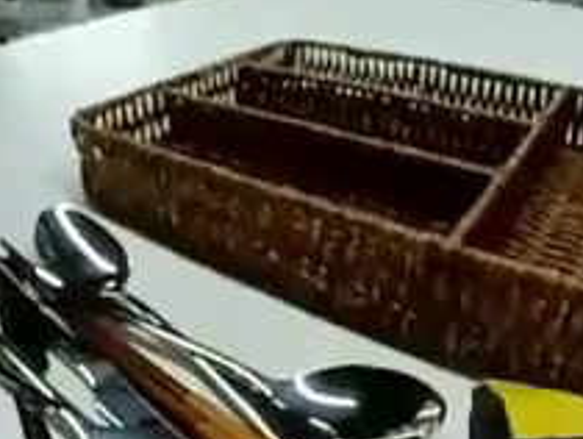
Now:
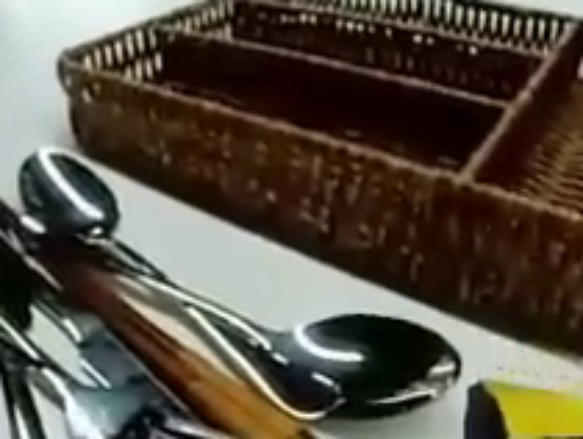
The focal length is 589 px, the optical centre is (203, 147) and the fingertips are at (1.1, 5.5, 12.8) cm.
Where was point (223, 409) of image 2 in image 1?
out of view
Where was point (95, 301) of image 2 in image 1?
[108, 349]
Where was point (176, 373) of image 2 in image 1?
[184, 415]
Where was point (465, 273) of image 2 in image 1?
[451, 329]
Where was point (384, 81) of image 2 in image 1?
[380, 149]
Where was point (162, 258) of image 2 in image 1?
[170, 310]
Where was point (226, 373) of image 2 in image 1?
[230, 416]
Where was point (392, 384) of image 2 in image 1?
[384, 427]
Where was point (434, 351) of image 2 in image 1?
[421, 398]
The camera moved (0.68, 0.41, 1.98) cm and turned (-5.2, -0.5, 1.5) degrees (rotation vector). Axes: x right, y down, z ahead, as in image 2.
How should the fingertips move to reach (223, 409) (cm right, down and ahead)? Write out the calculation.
Same point in image 1: out of view, so can't triangulate
Depth ≈ 17.6 cm
Right of the camera ≈ 0.7 cm
Down from the camera ≈ 8.5 cm
From the fingertips = (right, down, depth) - fingertips = (0.7, 8.5, 17.6) - (1.1, 5.5, 12.8) = (-0.4, 3.0, 4.8) cm
Would closing now pinch that exact spot? no
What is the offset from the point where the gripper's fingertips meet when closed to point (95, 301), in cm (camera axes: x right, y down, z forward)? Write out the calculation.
Same point in image 1: (108, 349)
Lens distortion: small
Corrected for the turn = (108, 349) rotated by (5.2, 0.5, -1.5) degrees = (120, 293)
Shift in x = 120 - 95 = 25 px
Pixels from centre = 120 - 203 = -83 px
Depth = (focal length × move right - pixels from centre × move ahead) / shift = (589 × 0.68 - (-83) × 1.98) / 25 = (400.52 - (-164.34)) / 25 = 564.86 / 25 = 22.6 cm
Right of the camera ≈ -4.3 cm
Down from the camera ≈ 6.1 cm
From the fingertips = (right, down, depth) - fingertips = (-4.3, 6.1, 22.6) - (1.1, 5.5, 12.8) = (-5.4, 0.6, 9.8) cm
Would closing now pinch that exact spot? no
